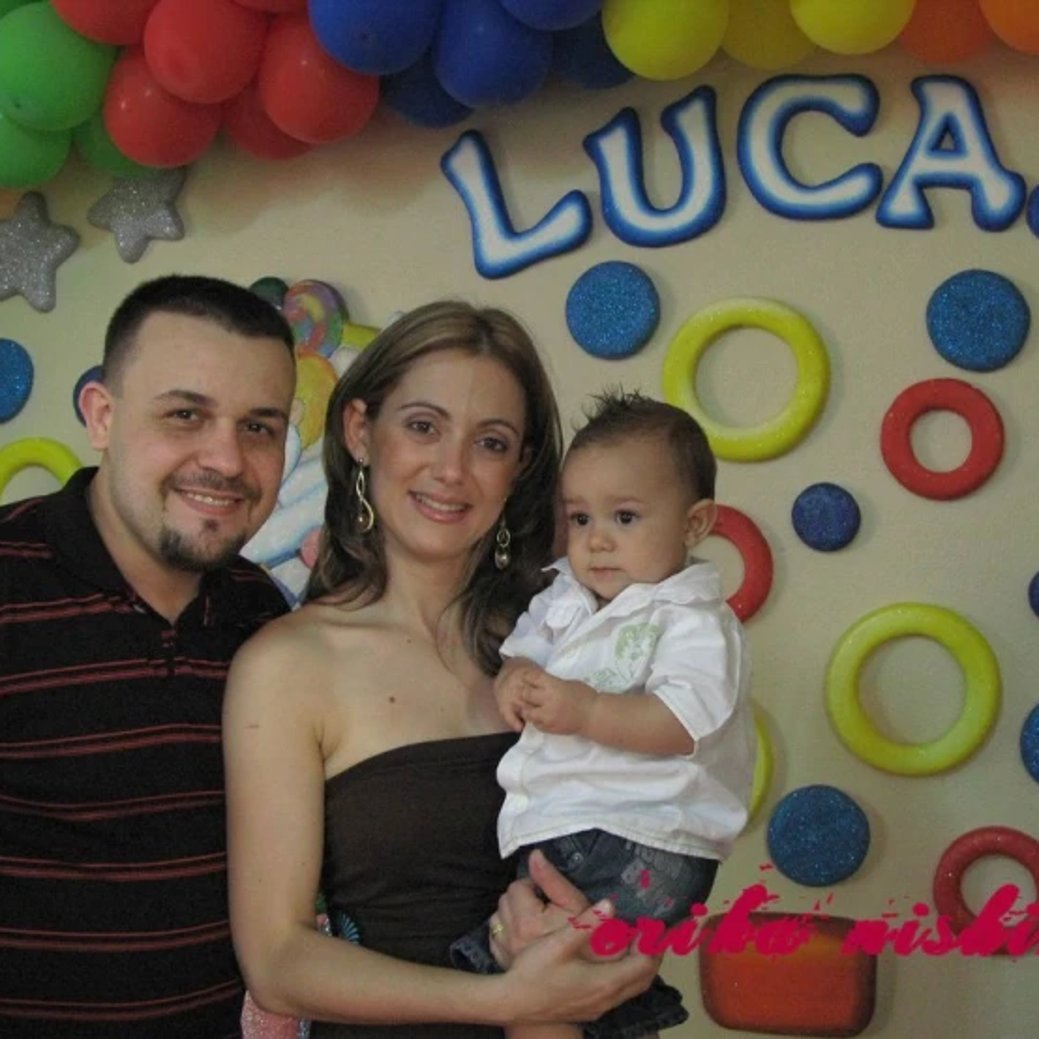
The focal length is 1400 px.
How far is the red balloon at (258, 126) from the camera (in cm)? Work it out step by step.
Endpoints: (234, 98), (291, 159)
Real size ≈ 17.7 cm
Apparent size = √((291 - 234)² + (159 - 98)²) = 83 px
Depth = focal length × real size / apparent size = 1400 × 17.7 / 83 = 298.6 cm
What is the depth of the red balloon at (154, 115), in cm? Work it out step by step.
Endpoints: (112, 69), (212, 143)
Real size ≈ 25.8 cm
Apparent size = √((212 - 112)² + (143 - 69)²) = 124 px
Depth = focal length × real size / apparent size = 1400 × 25.8 / 124 = 291.3 cm
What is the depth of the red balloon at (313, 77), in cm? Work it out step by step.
Endpoints: (268, 34), (368, 122)
Real size ≈ 26.4 cm
Apparent size = √((368 - 268)² + (122 - 34)²) = 133 px
Depth = focal length × real size / apparent size = 1400 × 26.4 / 133 = 277.9 cm
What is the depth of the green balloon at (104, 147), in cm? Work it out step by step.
Endpoints: (94, 115), (147, 173)
Real size ≈ 17.6 cm
Apparent size = √((147 - 94)² + (173 - 115)²) = 79 px
Depth = focal length × real size / apparent size = 1400 × 17.6 / 79 = 311.9 cm
